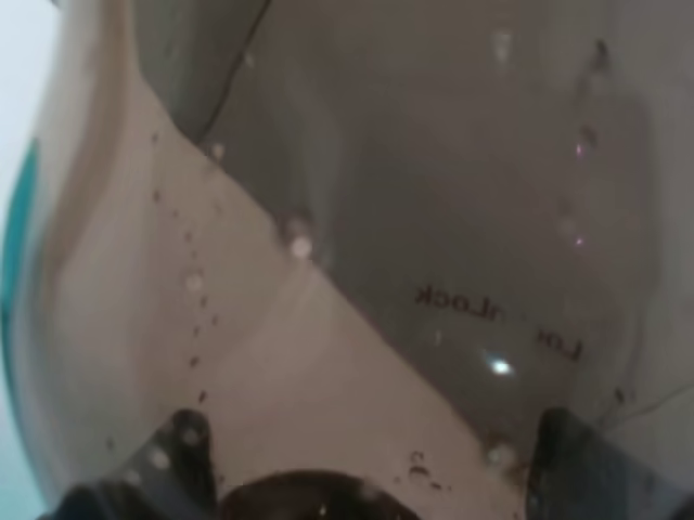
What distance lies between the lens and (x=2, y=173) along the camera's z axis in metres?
0.261

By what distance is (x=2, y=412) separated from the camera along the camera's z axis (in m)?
0.232

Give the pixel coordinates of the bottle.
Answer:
(435, 216)

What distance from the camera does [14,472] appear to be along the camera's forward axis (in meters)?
0.225

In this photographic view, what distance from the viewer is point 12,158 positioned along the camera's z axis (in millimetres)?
265
